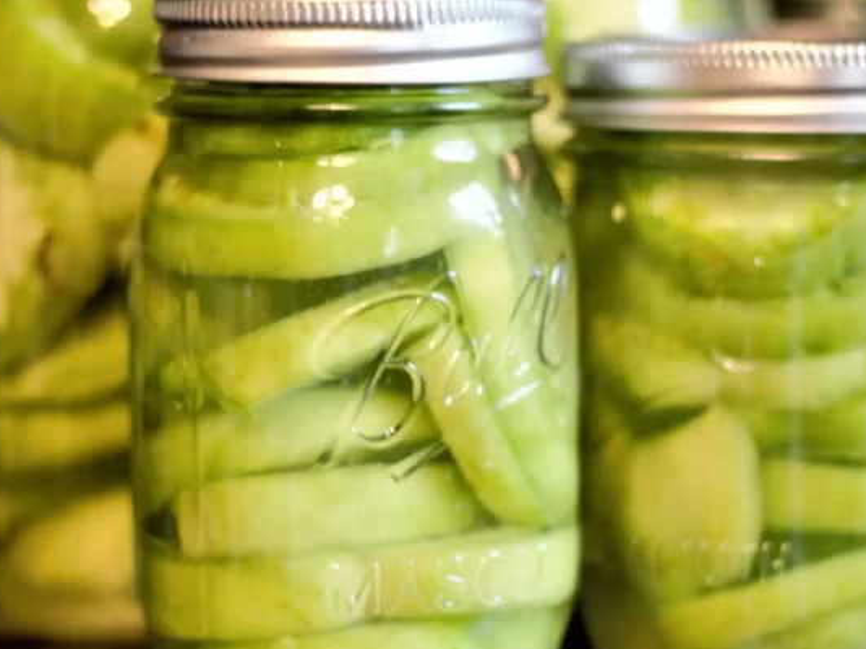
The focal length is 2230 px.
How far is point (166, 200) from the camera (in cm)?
43.6
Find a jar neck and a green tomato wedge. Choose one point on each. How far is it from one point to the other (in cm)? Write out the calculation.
Jar neck: pixel (351, 101), depth ≈ 42.1 cm
Green tomato wedge: pixel (320, 218), depth ≈ 42.1 cm
Difference in the image plane ≈ 2.3 cm
Depth difference = 42.1 - 42.1 = 0.0 cm
Total distance = sqrt(difference in the image plane^2 + depth difference^2) = sqrt(2.3^2 + 0.0^2) = 2.3 cm
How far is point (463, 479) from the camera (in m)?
0.434
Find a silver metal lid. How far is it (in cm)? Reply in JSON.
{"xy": [793, 85], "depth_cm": 43.8}
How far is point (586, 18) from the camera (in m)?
0.511
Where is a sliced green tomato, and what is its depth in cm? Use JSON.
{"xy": [801, 313], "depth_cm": 44.6}
